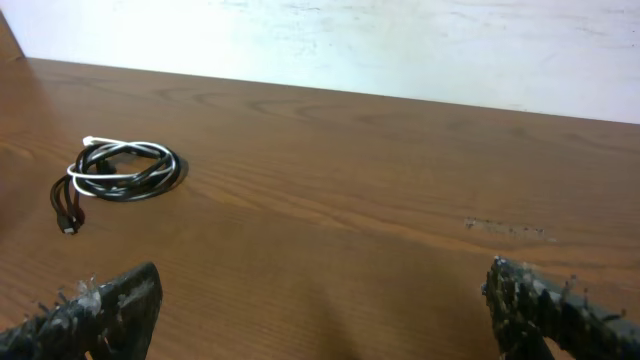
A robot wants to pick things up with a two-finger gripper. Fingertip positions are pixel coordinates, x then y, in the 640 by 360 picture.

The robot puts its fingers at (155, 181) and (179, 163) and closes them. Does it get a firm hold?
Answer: No

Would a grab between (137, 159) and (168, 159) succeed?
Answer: No

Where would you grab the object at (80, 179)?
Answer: [[71, 196], [132, 154]]

